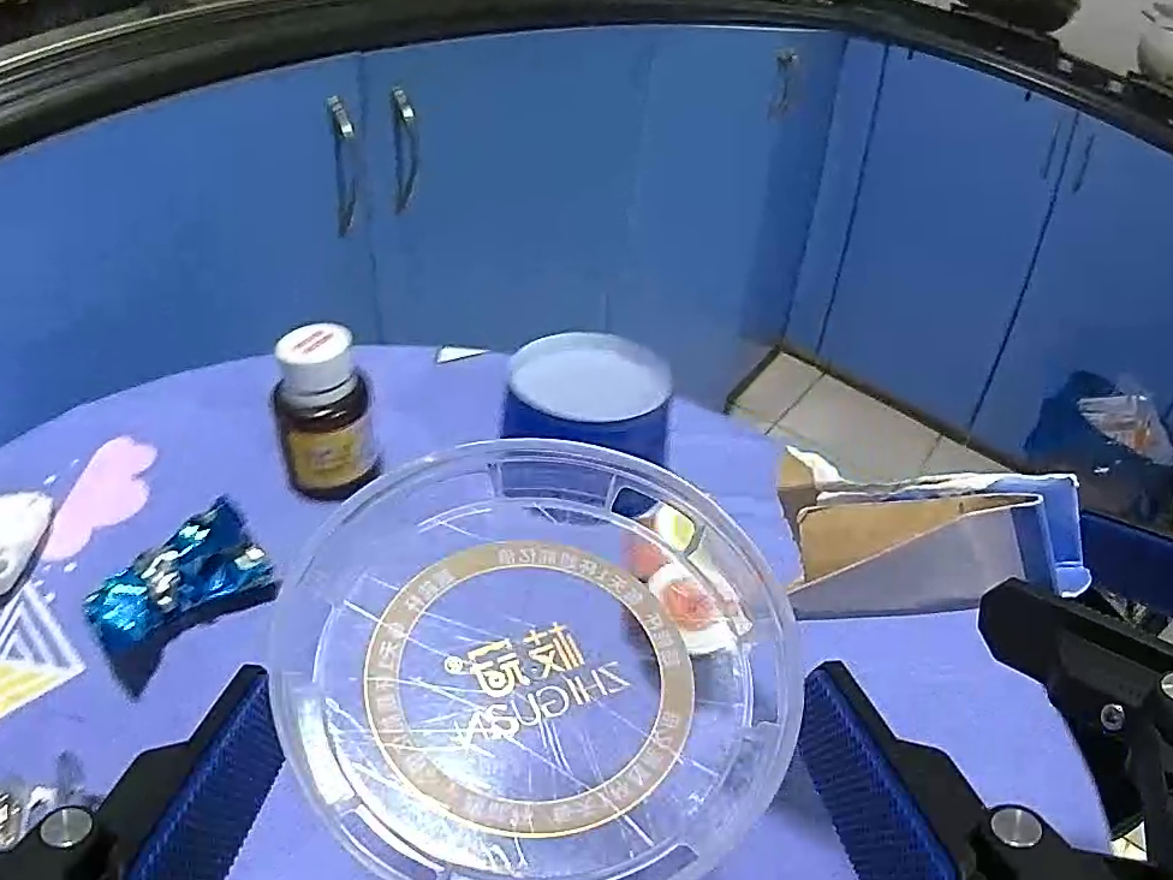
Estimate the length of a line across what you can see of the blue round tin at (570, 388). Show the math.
Physical size ≈ 6.8 cm
Endpoints: (507, 377), (671, 407)
Size in pixels = √((671 - 507)² + (407 - 377)²) = 167 px
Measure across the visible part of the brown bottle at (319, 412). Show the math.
Physical size ≈ 4.1 cm
Endpoints: (275, 421), (371, 403)
Size in pixels = √((371 - 275)² + (421 - 403)²) = 98 px
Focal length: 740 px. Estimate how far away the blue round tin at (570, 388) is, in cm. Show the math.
Depth = focal length · physical size / size in pixels = 740 · 6.8 / 167 = 30.1 cm
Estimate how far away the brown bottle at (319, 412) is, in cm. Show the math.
Depth = focal length · physical size / size in pixels = 740 · 4.1 / 98 = 31.0 cm
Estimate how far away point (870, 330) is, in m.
1.40
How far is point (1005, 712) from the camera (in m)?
0.24
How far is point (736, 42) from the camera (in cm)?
80.9
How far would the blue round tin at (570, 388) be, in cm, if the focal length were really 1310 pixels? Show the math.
Depth = focal length · physical size / size in pixels = 1310 · 6.8 / 167 = 53.3 cm
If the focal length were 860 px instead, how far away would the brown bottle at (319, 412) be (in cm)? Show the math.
Depth = focal length · physical size / size in pixels = 860 · 4.1 / 98 = 36.0 cm
